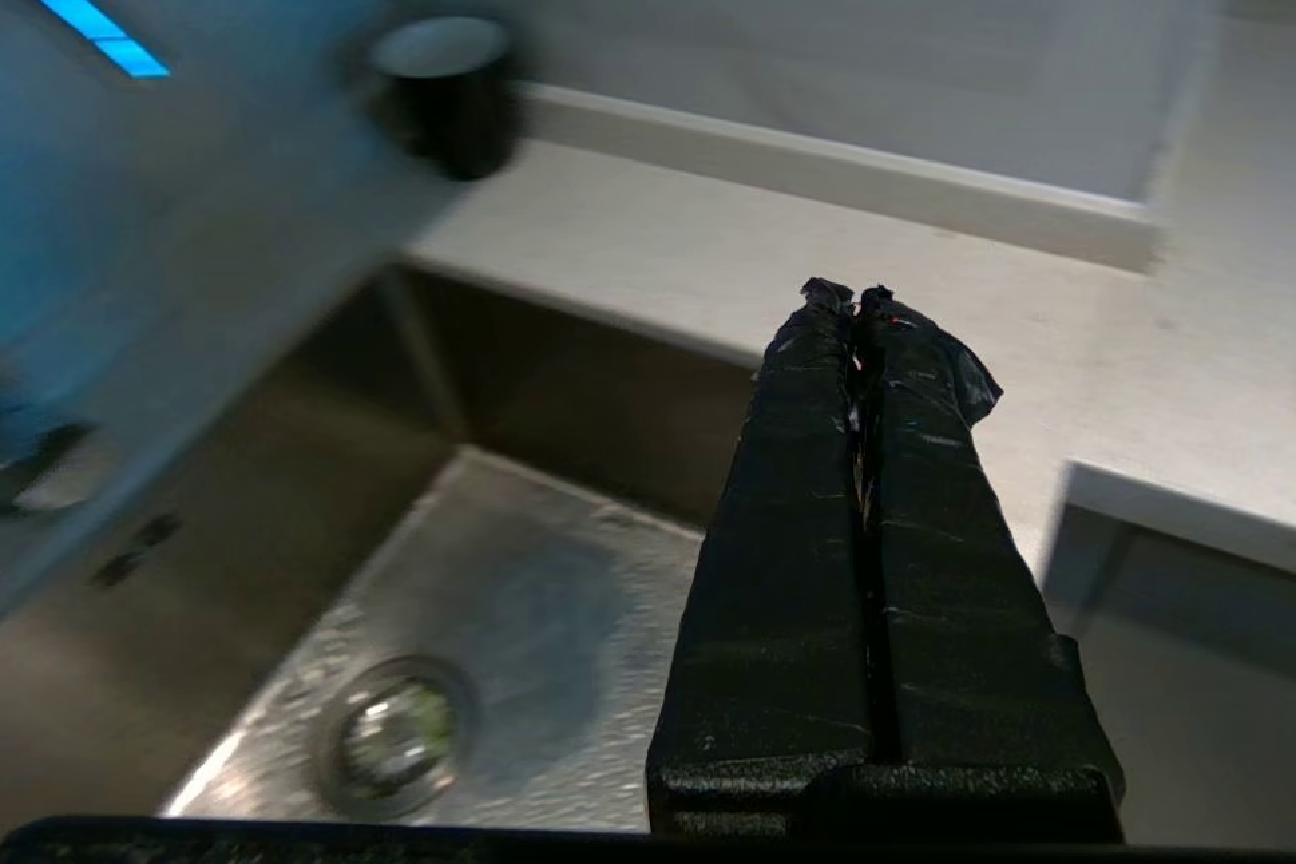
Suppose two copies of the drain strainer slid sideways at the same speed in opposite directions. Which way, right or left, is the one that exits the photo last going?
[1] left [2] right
2
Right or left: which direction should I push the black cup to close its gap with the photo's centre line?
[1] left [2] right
2
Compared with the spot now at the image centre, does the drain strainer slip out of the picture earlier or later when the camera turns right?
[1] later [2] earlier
2
